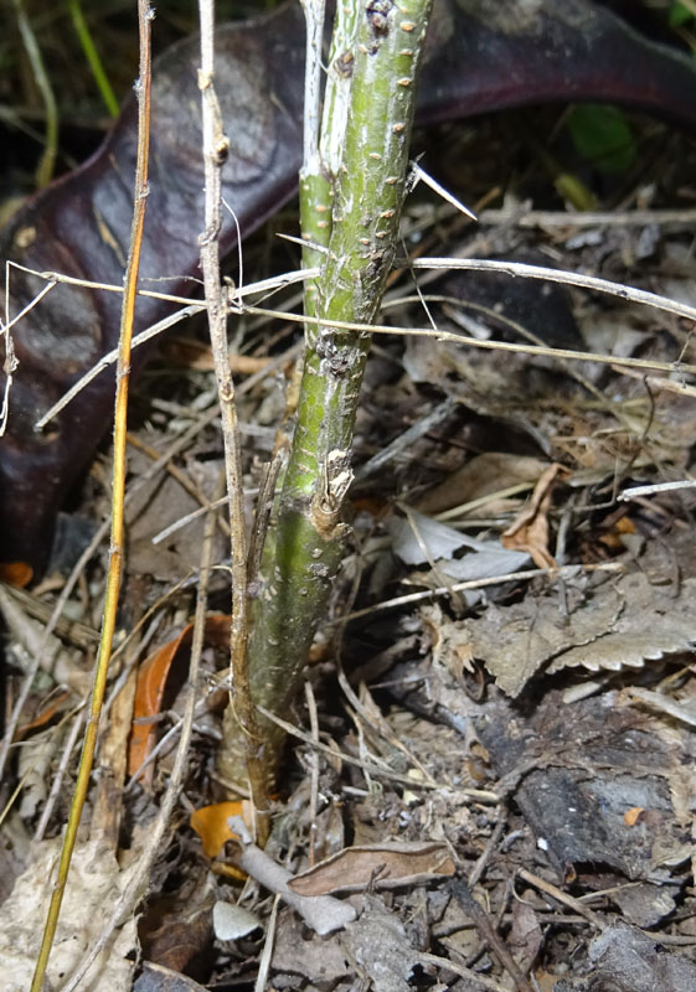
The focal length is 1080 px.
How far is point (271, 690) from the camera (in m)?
0.235
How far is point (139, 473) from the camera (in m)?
0.310
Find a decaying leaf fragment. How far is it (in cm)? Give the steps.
Location: (375, 868)
Edge pixels: (288, 883), (450, 856)
Span in the image = sqrt((450 - 288)^2 + (883 - 856)^2) = 164 px
True span ≈ 3.6 cm
Distance from the camera = focal length * true span / span in the image = 1080 * 3.6 / 164 = 23.7 cm
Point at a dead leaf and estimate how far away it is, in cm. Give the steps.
Location: (158, 686)
Edge pixels: (128, 773), (214, 614)
Span in the image = sqrt((214 - 128)^2 + (773 - 614)^2) = 181 px
True span ≈ 4.4 cm
Distance from the camera = focal length * true span / span in the image = 1080 * 4.4 / 181 = 26.3 cm
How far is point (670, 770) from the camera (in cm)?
23.6
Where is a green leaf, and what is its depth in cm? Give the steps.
Location: (603, 137)
Edge pixels: (576, 107), (629, 166)
Span in the image = sqrt((629 - 576)^2 + (166 - 107)^2) = 79 px
True span ≈ 2.7 cm
Distance from the camera = focal length * true span / span in the image = 1080 * 2.7 / 79 = 36.9 cm
